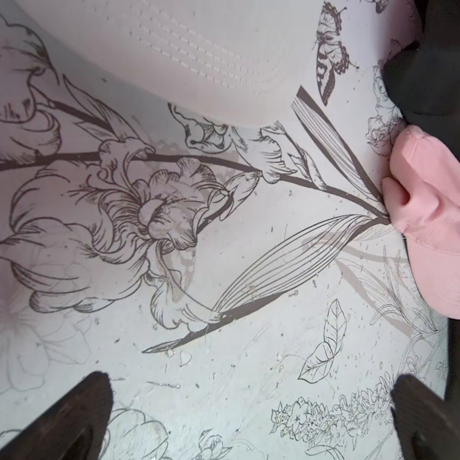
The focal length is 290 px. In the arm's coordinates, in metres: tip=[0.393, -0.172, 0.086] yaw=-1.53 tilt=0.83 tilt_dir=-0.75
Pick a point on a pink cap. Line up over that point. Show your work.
Pink cap: pixel (438, 206)
Spot straight below the gripper: (166, 337)
Error right in the image ~ 0.242 m
Error up in the image ~ 0.080 m
Image right, in the arm's axes = (cos(yaw), sin(yaw)) = (cos(-1.53), sin(-1.53)) = (0.041, -0.999)
Image up, in the arm's axes = (-sin(yaw), cos(yaw)) = (0.999, 0.041)
Move = error right * image right + error up * image up = 0.242 * (0.041, -0.999) + 0.080 * (0.999, 0.041) = (0.090, -0.238) m
Goal = tip + move = (0.393, -0.172) + (0.090, -0.238) = (0.483, -0.410) m
Distance to move = sqrt(0.090**2 + (-0.238)**2) = 0.254 m
Lined up before moving (within 0.02 m)? 0.254 >= 0.02, so no
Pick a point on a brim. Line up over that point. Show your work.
Brim: pixel (452, 278)
Spot straight below the gripper: (166, 337)
Error right in the image ~ 0.292 m
Error up in the image ~ 0.014 m
Image right, in the arm's axes = (cos(yaw), sin(yaw)) = (cos(-1.53), sin(-1.53)) = (0.041, -0.999)
Image up, in the arm's axes = (-sin(yaw), cos(yaw)) = (0.999, 0.041)
Move = error right * image right + error up * image up = 0.292 * (0.041, -0.999) + 0.014 * (0.999, 0.041) = (0.026, -0.291) m
Goal = tip + move = (0.393, -0.172) + (0.026, -0.291) = (0.419, -0.463) m
Distance to move = sqrt(0.026**2 + (-0.291)**2) = 0.292 m
Lined up before moving (within 0.02 m)? 0.292 >= 0.02, so no
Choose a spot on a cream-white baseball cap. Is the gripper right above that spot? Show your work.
Cream-white baseball cap: pixel (208, 37)
Spot straight below the gripper: (166, 337)
Error right in the image ~ 0.007 m
Error up in the image ~ 0.141 m
Image right, in the arm's axes = (cos(yaw), sin(yaw)) = (cos(-1.53), sin(-1.53)) = (0.041, -0.999)
Image up, in the arm's axes = (-sin(yaw), cos(yaw)) = (0.999, 0.041)
Move = error right * image right + error up * image up = 0.007 * (0.041, -0.999) + 0.141 * (0.999, 0.041) = (0.141, -0.001) m
Goal = tip + move = (0.393, -0.172) + (0.141, -0.001) = (0.534, -0.173) m
Distance to move = sqrt(0.141**2 + (-0.001)**2) = 0.141 m
Lined up (within 0.02 m)? 0.141 >= 0.02, so no
